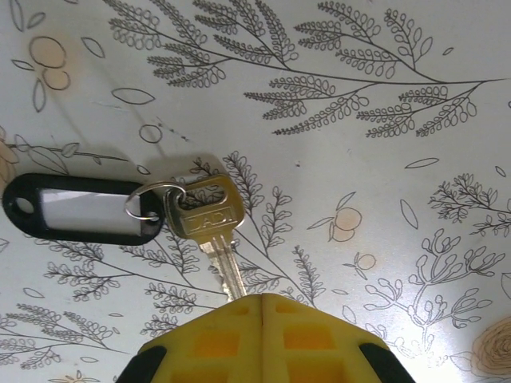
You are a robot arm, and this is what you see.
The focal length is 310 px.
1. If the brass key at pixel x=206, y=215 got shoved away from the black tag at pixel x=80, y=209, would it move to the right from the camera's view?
yes
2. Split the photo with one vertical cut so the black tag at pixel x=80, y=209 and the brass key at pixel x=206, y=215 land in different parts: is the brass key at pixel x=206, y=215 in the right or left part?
right
